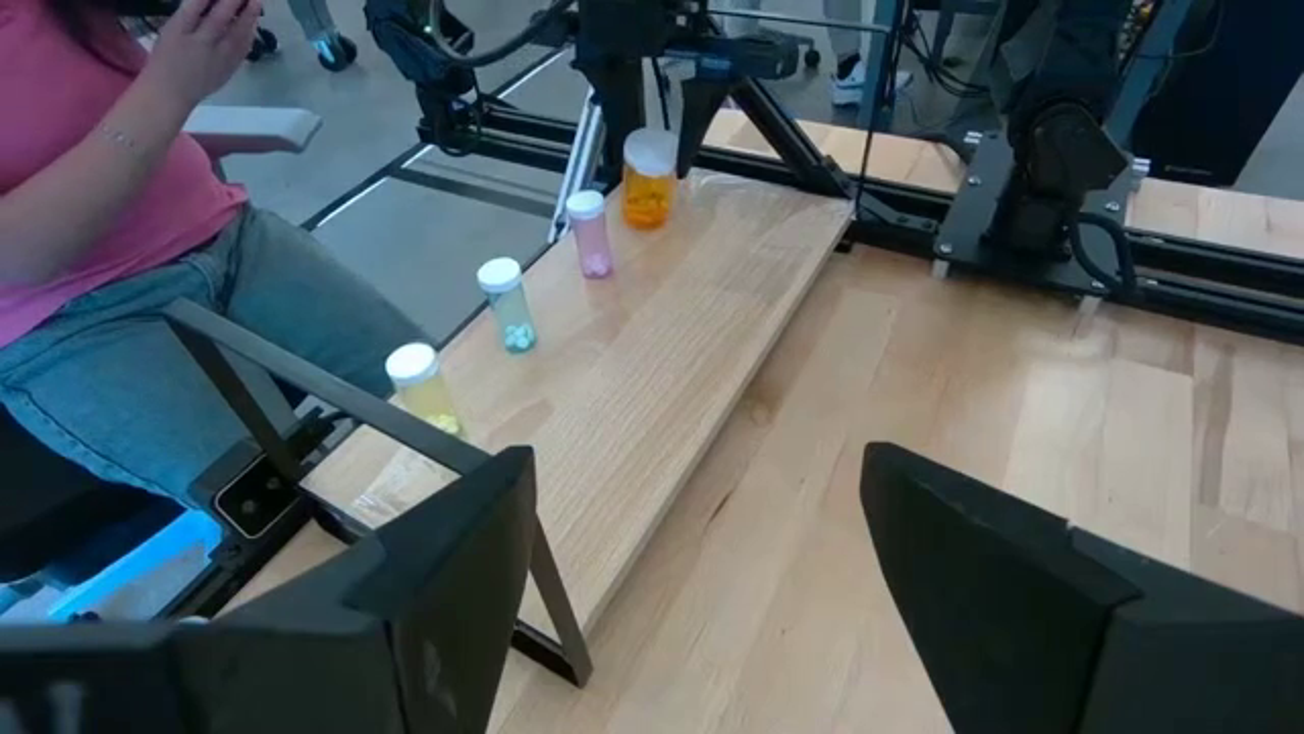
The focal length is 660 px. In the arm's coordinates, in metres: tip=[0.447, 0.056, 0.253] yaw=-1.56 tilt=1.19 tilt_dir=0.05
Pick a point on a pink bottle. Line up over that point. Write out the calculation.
Pink bottle: pixel (585, 204)
Where the gripper would land: below the picture
Error right in the picture ≈ -0.071 m
Error up in the picture ≈ 0.340 m
Picture right, in the arm's axes = (cos(yaw), sin(yaw)) = (cos(-1.56), sin(-1.56)) = (0.011, -1.000)
Picture up, in the arm's axes = (-sin(yaw), cos(yaw)) = (1.000, 0.011)
Move = error right × picture right + error up × picture up = -0.071 × (0.011, -1.000) + 0.340 × (1.000, 0.011) = (0.339, 0.075) m
New position = tip + move = (0.447, 0.056) + (0.339, 0.075) = (0.786, 0.131) m
Length of the move = √(0.339² + 0.075²) = 0.347 m
Lined up to begin with (within 0.02 m)? 0.347 ≥ 0.02, so no
